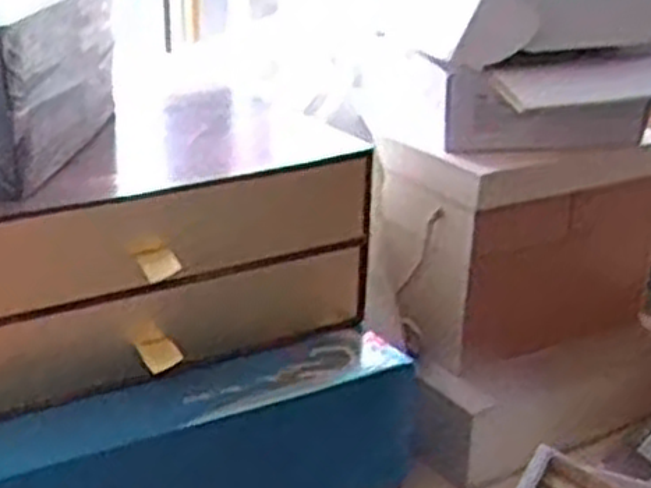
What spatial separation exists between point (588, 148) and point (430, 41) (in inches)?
19.06

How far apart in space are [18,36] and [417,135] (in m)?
0.909

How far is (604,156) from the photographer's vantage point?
2.958ft

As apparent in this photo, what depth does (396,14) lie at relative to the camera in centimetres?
131.3

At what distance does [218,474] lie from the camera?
0.593m

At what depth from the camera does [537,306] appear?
1.098m

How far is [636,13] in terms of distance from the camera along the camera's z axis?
89.2 cm

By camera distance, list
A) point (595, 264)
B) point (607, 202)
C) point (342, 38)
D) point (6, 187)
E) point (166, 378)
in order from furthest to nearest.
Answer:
point (342, 38) > point (595, 264) > point (607, 202) > point (166, 378) > point (6, 187)

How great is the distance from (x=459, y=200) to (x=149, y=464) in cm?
39.7

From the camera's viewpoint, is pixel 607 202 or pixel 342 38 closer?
pixel 607 202

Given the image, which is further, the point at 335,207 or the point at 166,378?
the point at 335,207

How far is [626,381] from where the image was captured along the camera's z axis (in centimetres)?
90.2

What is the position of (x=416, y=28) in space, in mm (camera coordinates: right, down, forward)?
(120, -286, 1322)

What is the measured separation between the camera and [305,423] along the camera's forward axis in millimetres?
622

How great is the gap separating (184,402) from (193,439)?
0.023m

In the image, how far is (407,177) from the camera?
888 millimetres

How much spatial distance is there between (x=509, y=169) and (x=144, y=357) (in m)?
0.453

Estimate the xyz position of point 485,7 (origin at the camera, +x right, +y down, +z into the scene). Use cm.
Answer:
(13.2, -19.4, 82.3)

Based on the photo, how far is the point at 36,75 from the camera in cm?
55.3

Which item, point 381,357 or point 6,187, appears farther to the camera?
point 381,357

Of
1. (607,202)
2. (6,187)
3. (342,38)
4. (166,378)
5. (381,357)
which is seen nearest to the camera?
(6,187)

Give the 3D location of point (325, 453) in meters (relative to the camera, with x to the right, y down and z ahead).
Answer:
(0.000, 0.142, 0.653)

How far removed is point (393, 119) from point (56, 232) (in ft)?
2.774
